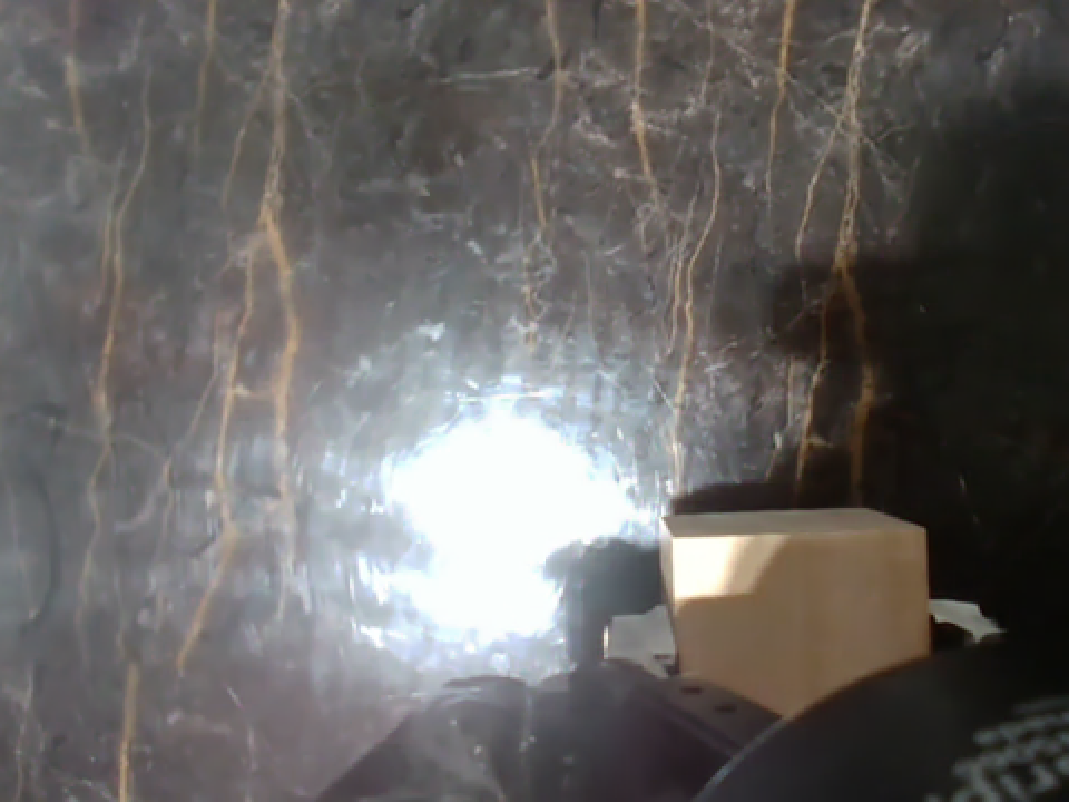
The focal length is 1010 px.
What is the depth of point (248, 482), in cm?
25.8
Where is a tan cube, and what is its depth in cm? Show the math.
Location: (800, 591)
Opposite edges: (673, 616), (926, 607)
Apparent span = √((926 − 673)² + (616 − 607)²) = 253 px
Real span ≈ 4.6 cm
Distance from the camera = focal length × real span / apparent span = 1010 × 4.6 / 253 = 18.4 cm
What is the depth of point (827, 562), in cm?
18.1
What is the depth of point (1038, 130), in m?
0.256
